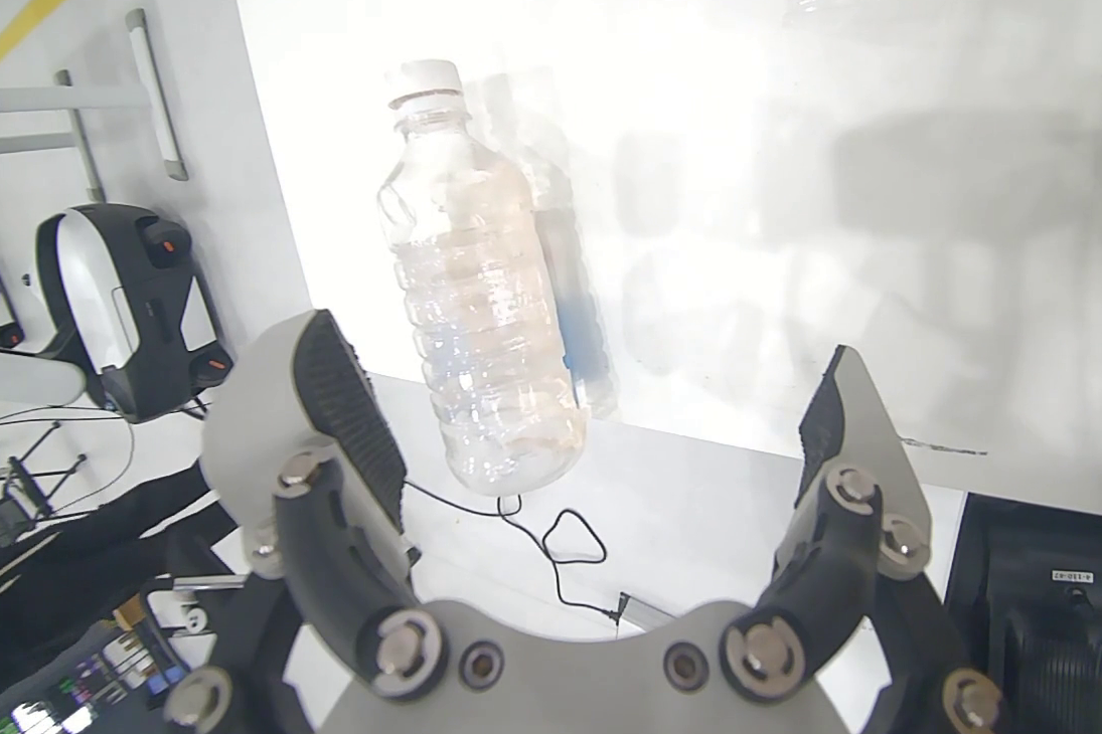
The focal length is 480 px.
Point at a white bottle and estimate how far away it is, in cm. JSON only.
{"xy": [457, 202], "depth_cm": 18.7}
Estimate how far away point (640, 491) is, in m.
1.068
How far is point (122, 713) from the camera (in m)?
3.009
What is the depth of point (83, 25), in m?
1.444
